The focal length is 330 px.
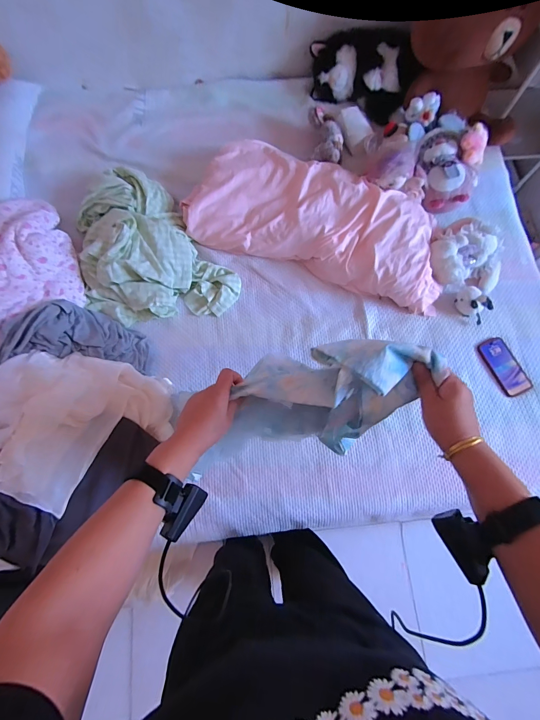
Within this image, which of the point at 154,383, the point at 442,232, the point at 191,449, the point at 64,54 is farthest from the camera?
the point at 64,54

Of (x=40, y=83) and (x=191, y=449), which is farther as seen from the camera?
(x=40, y=83)

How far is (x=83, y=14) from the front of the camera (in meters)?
1.074

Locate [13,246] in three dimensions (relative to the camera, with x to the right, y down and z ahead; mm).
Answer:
(-682, -302, 872)

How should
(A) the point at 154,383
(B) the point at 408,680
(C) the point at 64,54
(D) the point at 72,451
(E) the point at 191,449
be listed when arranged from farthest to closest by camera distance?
(C) the point at 64,54, (A) the point at 154,383, (D) the point at 72,451, (E) the point at 191,449, (B) the point at 408,680

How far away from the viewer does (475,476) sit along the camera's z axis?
1.201 feet

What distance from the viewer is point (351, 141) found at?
119.0 centimetres

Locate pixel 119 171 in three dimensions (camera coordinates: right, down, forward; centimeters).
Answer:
(-48.6, -60.9, 106.3)

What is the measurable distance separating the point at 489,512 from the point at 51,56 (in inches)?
69.60

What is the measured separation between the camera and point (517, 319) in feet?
3.374

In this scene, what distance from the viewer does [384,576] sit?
1321 mm

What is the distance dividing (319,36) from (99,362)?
4.373 ft

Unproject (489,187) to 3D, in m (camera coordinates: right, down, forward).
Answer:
(0.805, -0.632, 1.202)

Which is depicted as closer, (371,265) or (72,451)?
(72,451)

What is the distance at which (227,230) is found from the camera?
1026 mm

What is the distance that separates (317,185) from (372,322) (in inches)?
17.91

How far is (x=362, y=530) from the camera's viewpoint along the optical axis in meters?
1.393

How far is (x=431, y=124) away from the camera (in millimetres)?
1102

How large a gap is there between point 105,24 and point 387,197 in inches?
43.94

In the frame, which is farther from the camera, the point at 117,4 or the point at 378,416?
the point at 117,4

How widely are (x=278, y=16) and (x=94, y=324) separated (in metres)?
1.207

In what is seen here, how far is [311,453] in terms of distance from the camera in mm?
890

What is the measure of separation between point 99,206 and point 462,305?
1.167m
